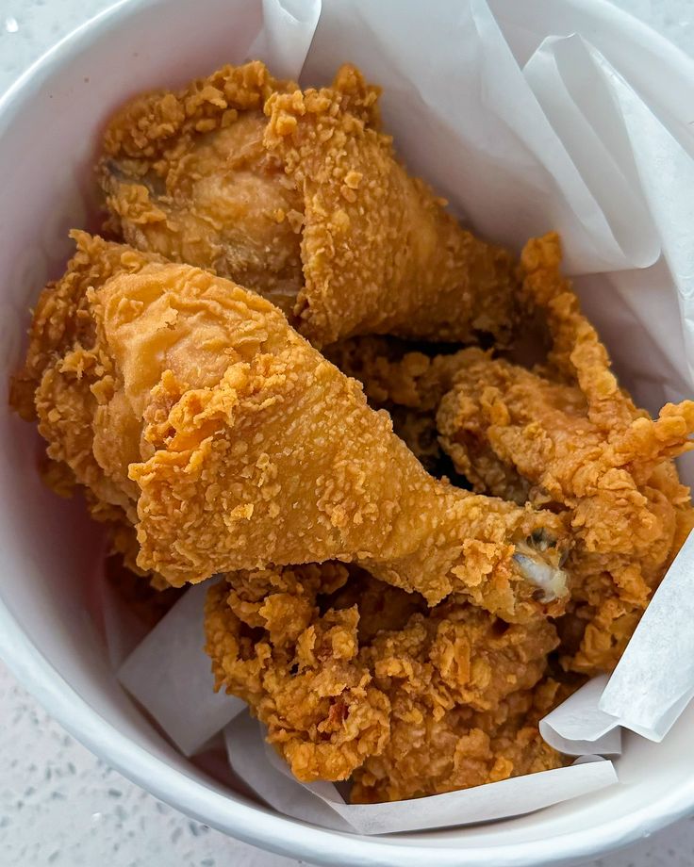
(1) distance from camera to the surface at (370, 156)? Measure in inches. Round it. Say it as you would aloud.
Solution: Twelve inches
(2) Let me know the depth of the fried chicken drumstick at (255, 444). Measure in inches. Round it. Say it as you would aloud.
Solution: Eleven inches
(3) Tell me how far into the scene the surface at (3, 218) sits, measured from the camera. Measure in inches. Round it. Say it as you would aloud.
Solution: Eleven inches
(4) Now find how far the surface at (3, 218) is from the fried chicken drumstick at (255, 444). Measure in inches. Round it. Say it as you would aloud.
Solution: Three inches
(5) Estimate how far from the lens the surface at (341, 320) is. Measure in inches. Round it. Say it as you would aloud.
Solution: Twelve inches
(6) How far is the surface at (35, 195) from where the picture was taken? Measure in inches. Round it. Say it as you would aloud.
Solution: Twelve inches
